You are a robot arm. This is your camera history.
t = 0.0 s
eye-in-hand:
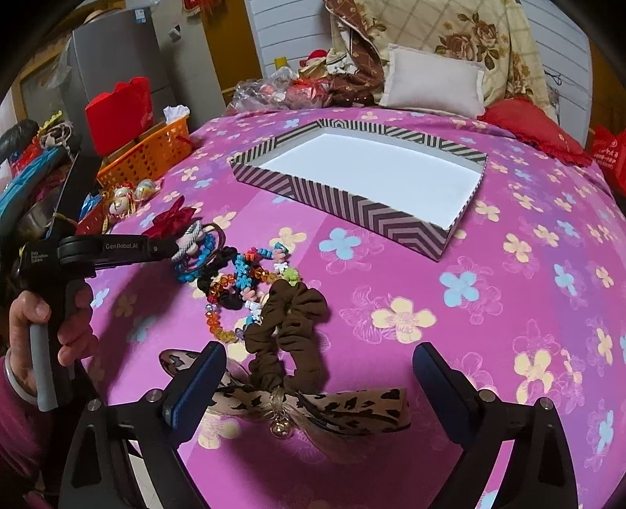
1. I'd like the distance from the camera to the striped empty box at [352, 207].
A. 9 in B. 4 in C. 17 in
A. 9 in
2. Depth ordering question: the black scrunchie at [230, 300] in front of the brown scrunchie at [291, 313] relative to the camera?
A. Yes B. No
B. No
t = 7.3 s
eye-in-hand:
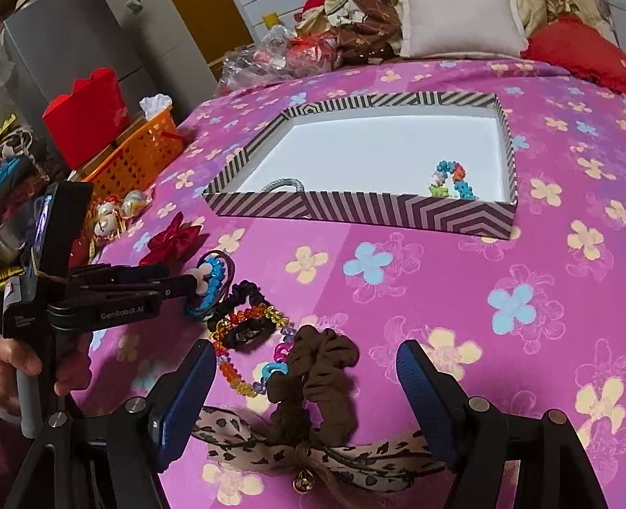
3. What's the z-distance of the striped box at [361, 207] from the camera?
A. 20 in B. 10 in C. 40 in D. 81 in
B. 10 in
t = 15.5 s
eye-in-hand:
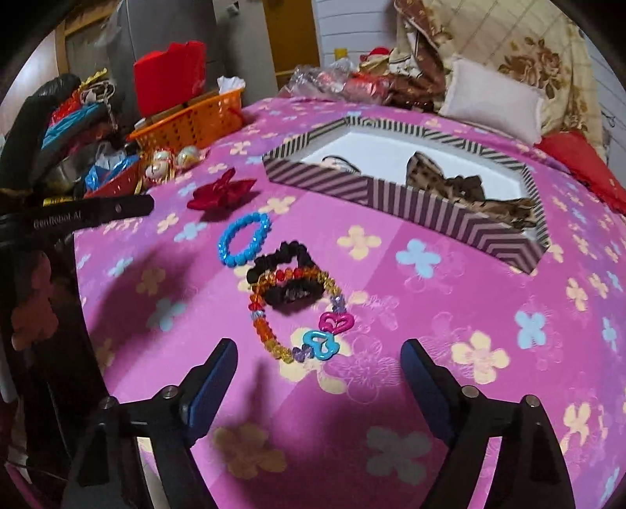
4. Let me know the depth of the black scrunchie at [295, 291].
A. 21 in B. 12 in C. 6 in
C. 6 in
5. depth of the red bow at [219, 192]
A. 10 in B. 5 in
A. 10 in
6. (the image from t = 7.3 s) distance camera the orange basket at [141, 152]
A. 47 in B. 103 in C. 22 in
C. 22 in
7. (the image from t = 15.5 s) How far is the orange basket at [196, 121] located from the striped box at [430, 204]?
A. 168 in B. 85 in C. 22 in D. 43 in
C. 22 in
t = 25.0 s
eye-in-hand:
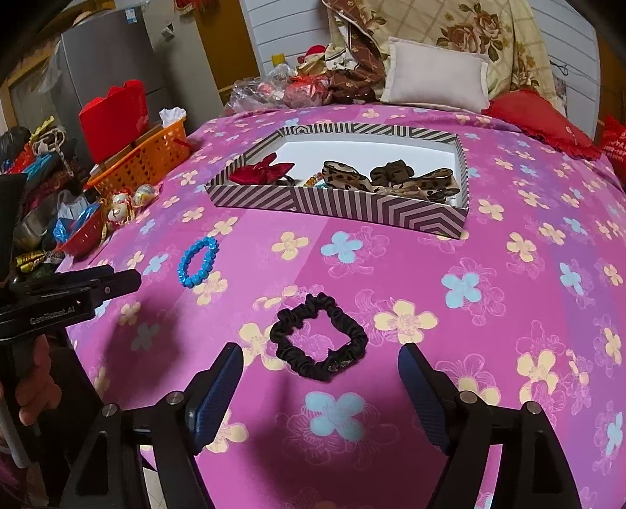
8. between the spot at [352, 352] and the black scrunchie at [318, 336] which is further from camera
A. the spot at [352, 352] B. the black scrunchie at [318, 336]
B. the black scrunchie at [318, 336]
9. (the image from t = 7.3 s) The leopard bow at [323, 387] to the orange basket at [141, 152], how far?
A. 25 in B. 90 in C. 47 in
A. 25 in
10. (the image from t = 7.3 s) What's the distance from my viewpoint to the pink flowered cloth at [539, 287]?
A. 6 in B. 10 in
A. 6 in
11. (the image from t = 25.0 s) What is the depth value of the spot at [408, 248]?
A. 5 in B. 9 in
B. 9 in
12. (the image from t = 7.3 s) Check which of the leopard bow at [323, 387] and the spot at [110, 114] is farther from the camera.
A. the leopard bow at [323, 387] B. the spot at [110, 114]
B. the spot at [110, 114]
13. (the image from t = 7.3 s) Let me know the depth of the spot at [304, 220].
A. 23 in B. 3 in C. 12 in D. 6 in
C. 12 in
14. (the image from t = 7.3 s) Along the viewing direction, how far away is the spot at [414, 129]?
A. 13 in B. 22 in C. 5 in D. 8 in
A. 13 in
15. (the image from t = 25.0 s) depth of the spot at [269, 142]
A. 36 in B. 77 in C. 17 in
C. 17 in
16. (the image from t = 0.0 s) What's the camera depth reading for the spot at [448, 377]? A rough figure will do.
3 in
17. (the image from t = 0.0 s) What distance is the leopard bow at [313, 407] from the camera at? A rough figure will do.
4 in
